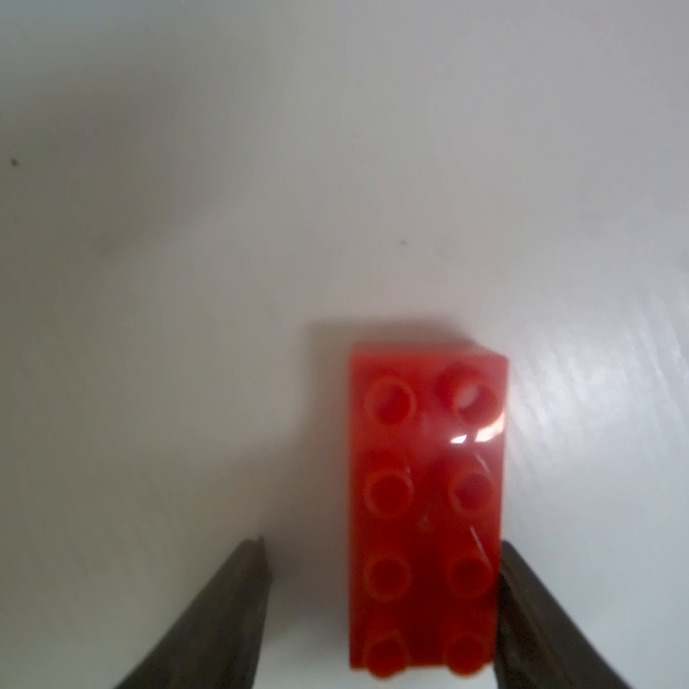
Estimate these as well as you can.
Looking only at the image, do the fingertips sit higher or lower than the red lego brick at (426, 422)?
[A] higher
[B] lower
B
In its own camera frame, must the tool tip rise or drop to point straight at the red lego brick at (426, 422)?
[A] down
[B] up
B
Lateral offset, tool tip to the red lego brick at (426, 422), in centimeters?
right by 1.0 centimeters
